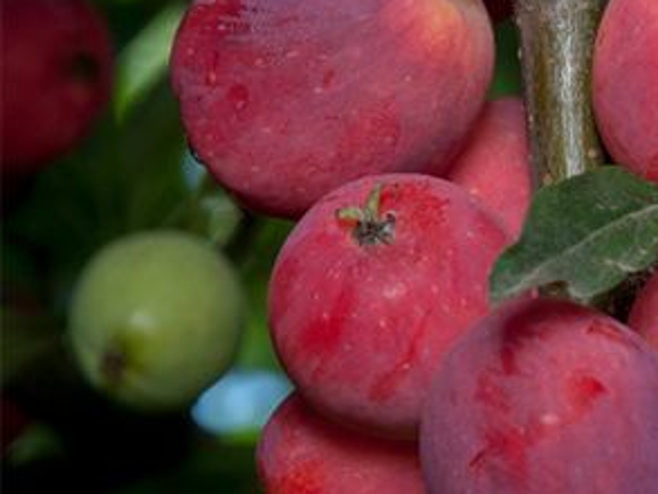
Estimate depth: the bruised apple seen at (326, 66). Answer in a sentence. Looking through the camera, the bruised apple seen at (326, 66) is about 42.8 cm away.
Looking at this photo, what's the depth of the green unripe crabapple seen at (156, 319)? Answer in a sentence. Relative to the camera, the green unripe crabapple seen at (156, 319) sits at a depth of 59.7 cm.
Camera-to-point (598, 378) range? Answer in a sentence. Measured from the camera, point (598, 378) is 38.8 cm away.
How far apart are the green unripe crabapple seen at (156, 319) and point (598, 378) in real space, point to point? Answer in a sentence. As the crow flies, the green unripe crabapple seen at (156, 319) to point (598, 378) is 22.3 cm.
